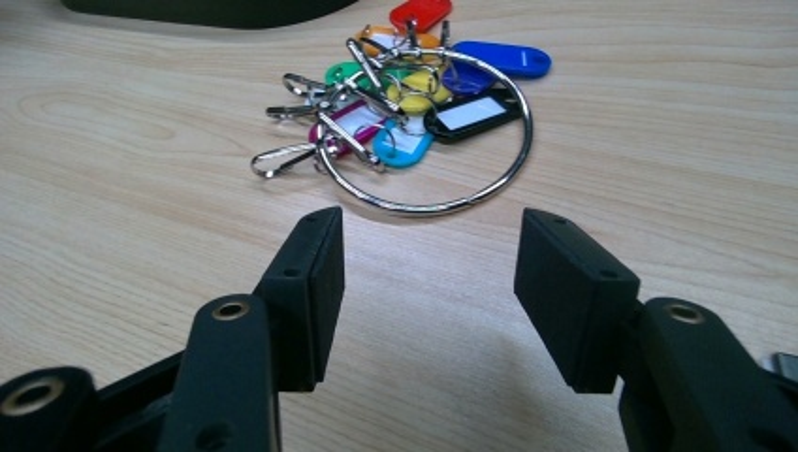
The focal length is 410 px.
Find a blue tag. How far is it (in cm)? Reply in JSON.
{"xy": [399, 151], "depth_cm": 16.6}
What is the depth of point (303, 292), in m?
0.07
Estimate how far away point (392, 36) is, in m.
0.21
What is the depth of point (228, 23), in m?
0.26
